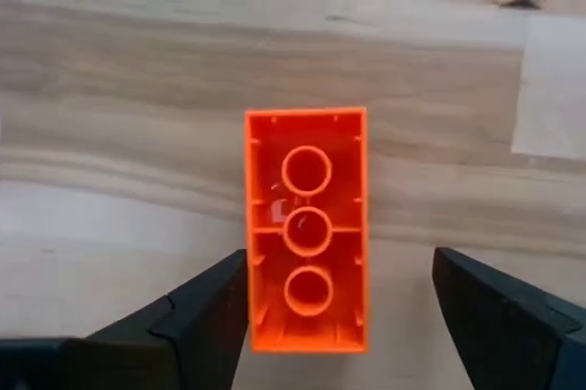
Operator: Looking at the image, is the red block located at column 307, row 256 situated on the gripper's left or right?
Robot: left
